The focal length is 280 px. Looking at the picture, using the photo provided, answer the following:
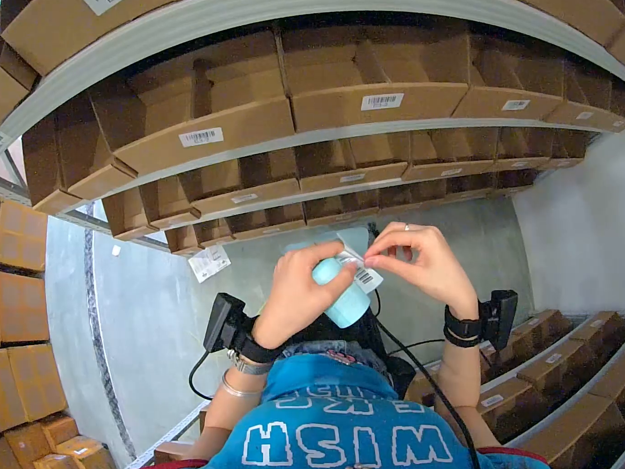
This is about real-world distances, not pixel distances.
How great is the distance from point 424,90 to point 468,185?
1.106 metres

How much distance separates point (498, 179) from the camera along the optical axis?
4.218 ft

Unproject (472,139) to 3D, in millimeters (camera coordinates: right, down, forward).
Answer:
(539, -319, 788)

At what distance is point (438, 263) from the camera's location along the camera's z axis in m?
0.271

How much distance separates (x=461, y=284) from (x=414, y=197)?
111.6 cm

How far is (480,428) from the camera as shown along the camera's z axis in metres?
0.242

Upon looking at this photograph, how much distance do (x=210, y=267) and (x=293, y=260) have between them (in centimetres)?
130.5

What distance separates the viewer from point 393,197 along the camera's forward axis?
125.6cm

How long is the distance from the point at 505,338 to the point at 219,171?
34.53 inches

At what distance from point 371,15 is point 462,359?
22.67 inches

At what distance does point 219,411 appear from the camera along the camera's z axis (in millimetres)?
287

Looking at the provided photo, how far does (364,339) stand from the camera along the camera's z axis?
1.647 ft

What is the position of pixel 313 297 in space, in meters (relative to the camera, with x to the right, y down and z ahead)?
(0.001, 0.065, 0.283)

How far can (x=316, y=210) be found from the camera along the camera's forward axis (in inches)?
48.54

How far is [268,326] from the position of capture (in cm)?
28.3

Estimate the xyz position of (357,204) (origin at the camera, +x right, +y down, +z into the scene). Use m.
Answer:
(0.204, -0.135, 1.263)

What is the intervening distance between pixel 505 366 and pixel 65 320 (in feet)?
9.963

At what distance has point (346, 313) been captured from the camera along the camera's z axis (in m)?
0.302
